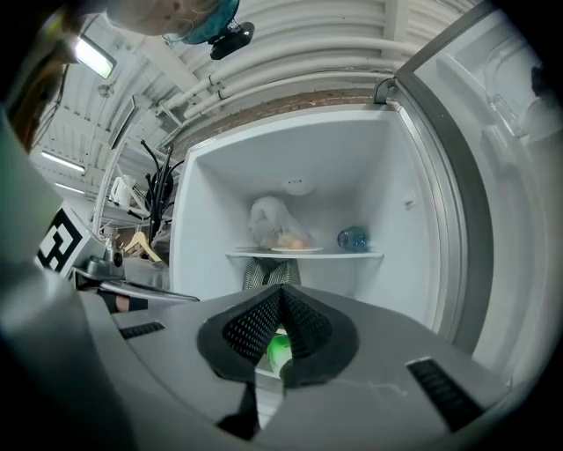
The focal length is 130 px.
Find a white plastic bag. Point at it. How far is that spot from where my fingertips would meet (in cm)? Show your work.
Where the fingertips would meet: pixel (273, 285), depth ≈ 10.7 cm
White plastic bag: pixel (273, 225), depth ≈ 46.0 cm
Ahead = object depth − fingertip depth = 46.0 − 10.7 = 35.3 cm
Right of the fingertips ≈ -2.3 cm
Down from the fingertips ≈ -4.5 cm
Total distance = √(ahead² + right² + down²) = √(35.3² + (-2.3)² + (-4.5)²) = 35.7 cm
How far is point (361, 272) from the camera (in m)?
0.40
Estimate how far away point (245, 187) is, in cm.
41.7
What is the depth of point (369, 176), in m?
0.30
